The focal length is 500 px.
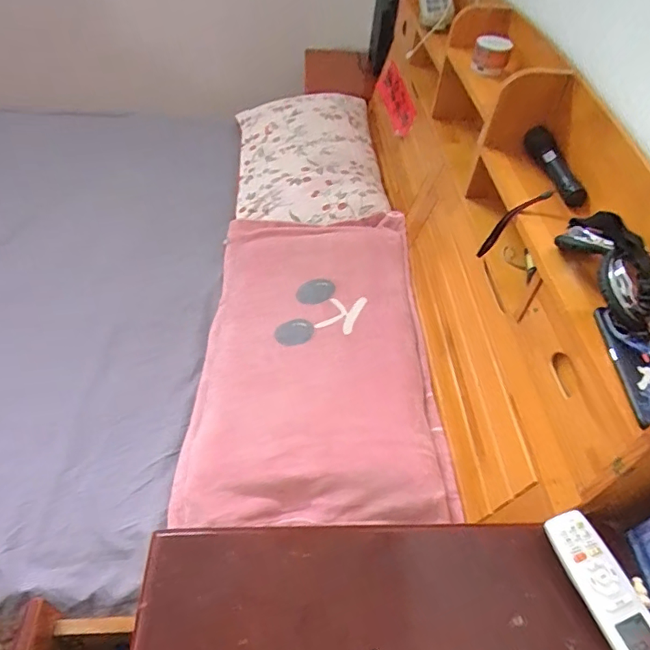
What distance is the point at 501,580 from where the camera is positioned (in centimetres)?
51.1

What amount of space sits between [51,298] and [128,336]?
0.893 feet

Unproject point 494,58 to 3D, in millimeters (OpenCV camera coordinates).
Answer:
(323, -509, 948)

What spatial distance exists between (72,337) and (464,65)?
1.122 meters

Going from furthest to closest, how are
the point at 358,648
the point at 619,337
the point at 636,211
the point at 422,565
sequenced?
the point at 636,211 > the point at 619,337 > the point at 422,565 > the point at 358,648

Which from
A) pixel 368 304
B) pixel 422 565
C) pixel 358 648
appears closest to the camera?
pixel 358 648

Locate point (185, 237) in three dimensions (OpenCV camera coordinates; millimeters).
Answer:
(-379, -237, 1349)

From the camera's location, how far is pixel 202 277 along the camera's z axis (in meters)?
1.300

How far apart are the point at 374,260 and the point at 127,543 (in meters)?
0.752

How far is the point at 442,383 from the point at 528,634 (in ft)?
1.633

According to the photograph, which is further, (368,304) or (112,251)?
(112,251)

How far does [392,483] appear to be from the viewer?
0.780 m

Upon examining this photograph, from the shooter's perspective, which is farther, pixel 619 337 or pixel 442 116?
pixel 442 116

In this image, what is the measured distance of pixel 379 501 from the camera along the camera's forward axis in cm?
76.3

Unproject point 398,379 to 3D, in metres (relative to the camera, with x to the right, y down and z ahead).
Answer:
(0.138, 0.103, 0.930)

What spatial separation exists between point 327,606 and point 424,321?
65.2 centimetres

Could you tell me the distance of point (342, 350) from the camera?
0.972 meters

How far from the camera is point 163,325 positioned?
1.131 m

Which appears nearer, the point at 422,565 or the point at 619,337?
the point at 422,565

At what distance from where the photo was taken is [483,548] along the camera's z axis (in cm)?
53.1

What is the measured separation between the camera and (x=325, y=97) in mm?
1652

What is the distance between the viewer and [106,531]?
0.799m

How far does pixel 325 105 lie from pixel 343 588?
146.1 centimetres
